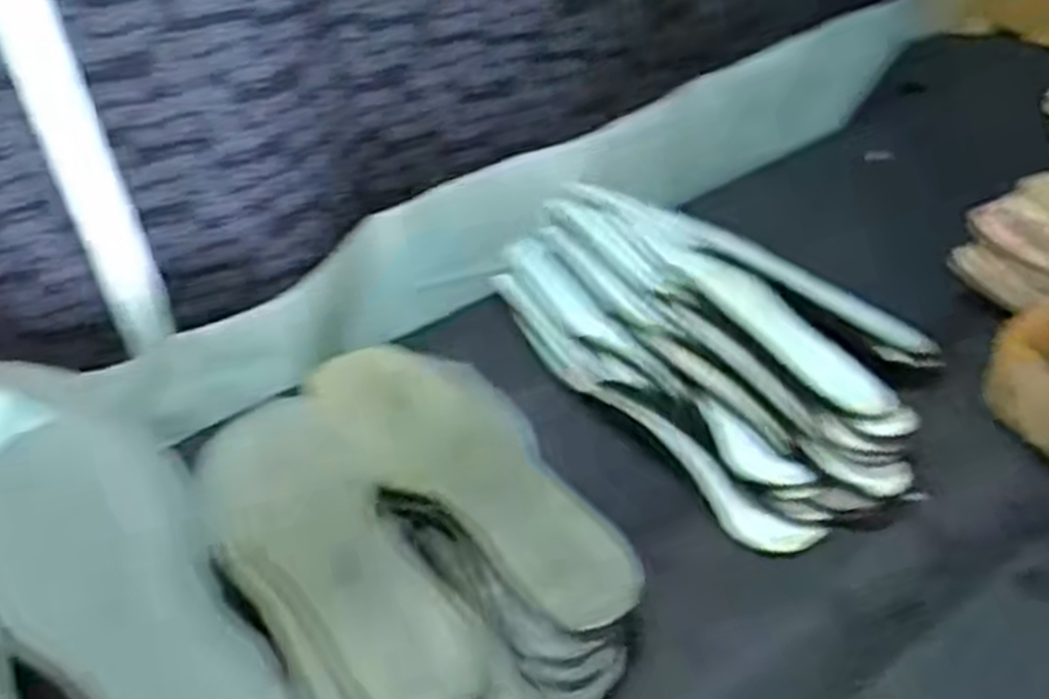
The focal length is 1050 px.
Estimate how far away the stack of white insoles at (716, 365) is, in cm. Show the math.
Endpoints: (494, 275), (918, 499)
True size ≈ 31.7 cm
Size in the image = √((918 − 494)² + (499 − 275)²) = 480 px
Depth = focal length × true size / size in the image = 1050 × 31.7 / 480 = 69.3 cm
